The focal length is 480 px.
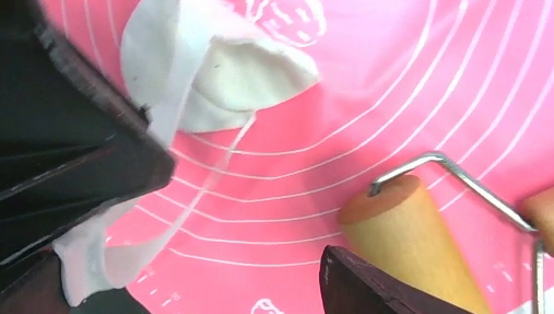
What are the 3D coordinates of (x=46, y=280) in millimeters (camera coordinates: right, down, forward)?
(-59, 32, 113)

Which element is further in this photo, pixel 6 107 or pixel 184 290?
pixel 184 290

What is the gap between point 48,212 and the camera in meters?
0.12

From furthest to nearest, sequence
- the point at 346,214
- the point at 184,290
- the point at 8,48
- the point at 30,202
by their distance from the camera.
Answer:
the point at 184,290, the point at 346,214, the point at 30,202, the point at 8,48

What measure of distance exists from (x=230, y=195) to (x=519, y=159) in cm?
13.3

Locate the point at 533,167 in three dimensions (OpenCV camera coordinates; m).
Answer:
(0.114, 0.006, 0.231)

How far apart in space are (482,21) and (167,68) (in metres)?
0.14

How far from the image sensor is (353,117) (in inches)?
9.01

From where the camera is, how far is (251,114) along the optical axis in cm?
22.7

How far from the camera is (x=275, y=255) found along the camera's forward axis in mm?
245

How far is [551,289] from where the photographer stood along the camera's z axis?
9.61 inches

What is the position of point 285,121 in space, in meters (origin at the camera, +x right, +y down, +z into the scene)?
(0.003, -0.016, 0.230)

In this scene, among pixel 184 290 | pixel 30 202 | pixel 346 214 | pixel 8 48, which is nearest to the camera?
pixel 8 48

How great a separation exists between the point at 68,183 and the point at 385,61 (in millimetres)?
152

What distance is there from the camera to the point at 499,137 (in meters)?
0.23

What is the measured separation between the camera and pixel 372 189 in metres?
0.21

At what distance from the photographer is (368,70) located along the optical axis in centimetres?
22.4

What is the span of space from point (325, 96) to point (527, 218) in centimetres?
10.2

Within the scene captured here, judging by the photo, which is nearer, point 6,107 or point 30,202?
point 6,107

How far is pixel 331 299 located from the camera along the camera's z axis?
0.14m

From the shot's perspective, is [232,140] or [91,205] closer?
[91,205]

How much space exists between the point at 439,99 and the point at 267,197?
3.55 inches

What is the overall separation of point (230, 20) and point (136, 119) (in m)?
0.09
